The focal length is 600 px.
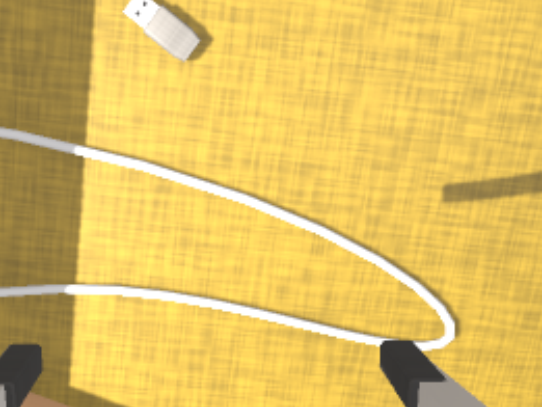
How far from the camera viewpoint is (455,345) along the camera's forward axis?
1.084 ft

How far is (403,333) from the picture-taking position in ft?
1.065

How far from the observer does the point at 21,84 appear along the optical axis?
0.895ft

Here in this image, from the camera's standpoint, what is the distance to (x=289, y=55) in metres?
0.290

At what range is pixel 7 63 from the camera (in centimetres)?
27.0

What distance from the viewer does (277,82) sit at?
29.1 cm

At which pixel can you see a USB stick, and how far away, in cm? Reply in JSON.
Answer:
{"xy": [163, 25], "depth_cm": 27.1}

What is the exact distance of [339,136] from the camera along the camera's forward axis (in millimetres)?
300
